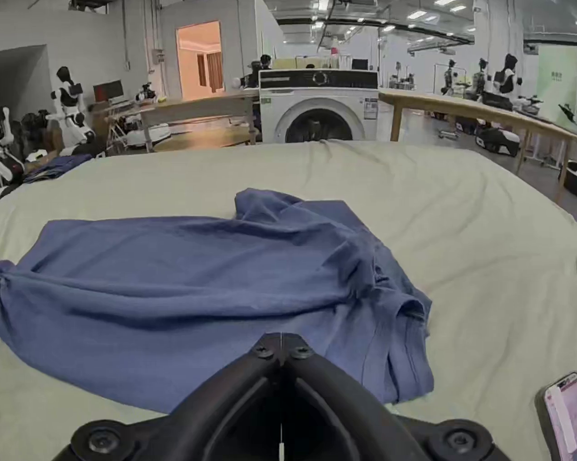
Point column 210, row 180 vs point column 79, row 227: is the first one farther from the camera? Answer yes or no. yes
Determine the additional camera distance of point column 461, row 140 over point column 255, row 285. around 324.4 cm
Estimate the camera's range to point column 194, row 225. around 38.3 cm
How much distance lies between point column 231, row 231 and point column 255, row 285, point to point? around 11.2 cm
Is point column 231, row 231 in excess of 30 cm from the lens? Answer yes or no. yes
